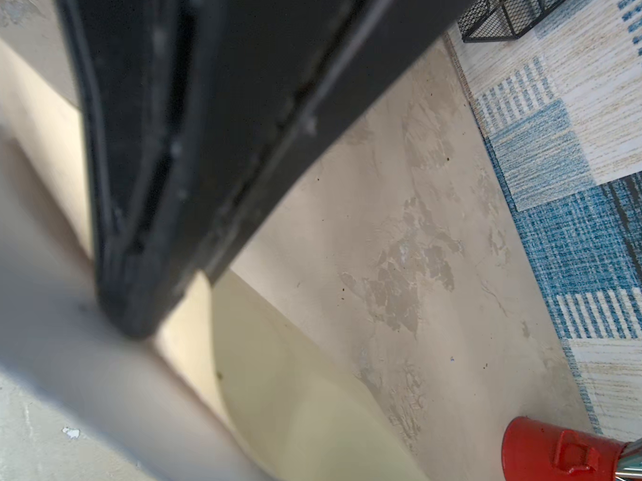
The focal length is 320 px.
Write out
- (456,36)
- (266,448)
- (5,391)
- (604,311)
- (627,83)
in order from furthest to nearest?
1. (456,36)
2. (604,311)
3. (627,83)
4. (5,391)
5. (266,448)

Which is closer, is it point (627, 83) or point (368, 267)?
point (368, 267)

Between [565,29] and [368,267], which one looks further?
[565,29]

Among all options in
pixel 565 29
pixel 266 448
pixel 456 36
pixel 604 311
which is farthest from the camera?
pixel 456 36

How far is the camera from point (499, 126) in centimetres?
54.8

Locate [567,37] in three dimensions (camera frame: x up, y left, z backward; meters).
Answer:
(0.263, -0.343, -0.451)

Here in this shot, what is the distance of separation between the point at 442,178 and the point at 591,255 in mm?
252

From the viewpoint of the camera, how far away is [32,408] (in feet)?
0.723

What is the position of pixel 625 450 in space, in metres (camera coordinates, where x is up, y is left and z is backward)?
(-0.198, -0.307, -0.324)

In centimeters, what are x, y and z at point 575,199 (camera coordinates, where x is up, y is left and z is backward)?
(5.7, -38.2, -48.6)

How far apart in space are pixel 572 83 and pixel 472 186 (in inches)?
7.18

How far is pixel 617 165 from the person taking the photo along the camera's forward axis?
44.0 cm

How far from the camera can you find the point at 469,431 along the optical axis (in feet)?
1.292

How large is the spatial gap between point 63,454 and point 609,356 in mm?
685

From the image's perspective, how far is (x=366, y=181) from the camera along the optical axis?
0.406 meters

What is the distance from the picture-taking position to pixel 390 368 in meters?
0.362

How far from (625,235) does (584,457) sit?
286mm

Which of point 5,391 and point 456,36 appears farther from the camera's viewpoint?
point 456,36

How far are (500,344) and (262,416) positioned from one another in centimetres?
46.7

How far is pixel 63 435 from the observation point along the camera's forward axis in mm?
225

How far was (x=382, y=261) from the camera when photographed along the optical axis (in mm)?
390

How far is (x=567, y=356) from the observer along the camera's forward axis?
0.524m

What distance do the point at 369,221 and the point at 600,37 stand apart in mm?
382
